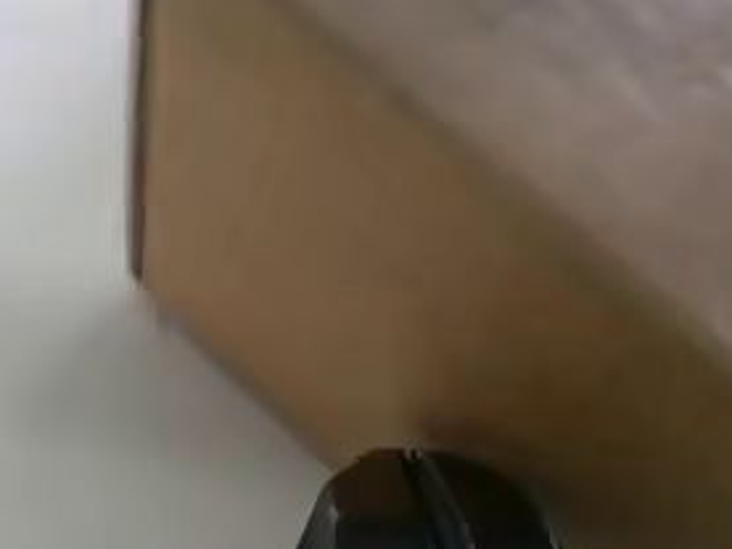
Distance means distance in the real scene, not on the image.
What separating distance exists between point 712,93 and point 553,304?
21 mm

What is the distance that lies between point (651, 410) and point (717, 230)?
0.043 feet

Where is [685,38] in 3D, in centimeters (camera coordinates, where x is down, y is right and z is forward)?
(-1.8, 2.4, 8.2)

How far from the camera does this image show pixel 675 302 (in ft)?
0.225

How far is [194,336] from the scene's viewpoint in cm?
12.2

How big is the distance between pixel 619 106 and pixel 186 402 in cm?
6.3

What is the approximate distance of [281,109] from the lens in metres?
0.081

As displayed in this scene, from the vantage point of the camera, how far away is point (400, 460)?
0.261ft

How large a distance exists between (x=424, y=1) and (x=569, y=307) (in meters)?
0.024

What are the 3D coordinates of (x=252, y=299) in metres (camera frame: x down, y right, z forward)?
(0.003, -0.011, 0.102)

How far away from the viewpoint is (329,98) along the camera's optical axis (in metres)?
0.077

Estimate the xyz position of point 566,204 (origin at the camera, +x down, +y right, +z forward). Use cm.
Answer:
(-0.4, 1.3, 7.1)

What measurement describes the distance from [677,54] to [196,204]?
1.72 inches

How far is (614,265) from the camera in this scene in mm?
70

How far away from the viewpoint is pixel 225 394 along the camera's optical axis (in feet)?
0.394

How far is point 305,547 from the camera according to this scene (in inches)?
2.81

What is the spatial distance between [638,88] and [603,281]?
0.017 m

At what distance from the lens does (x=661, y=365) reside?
0.070 metres
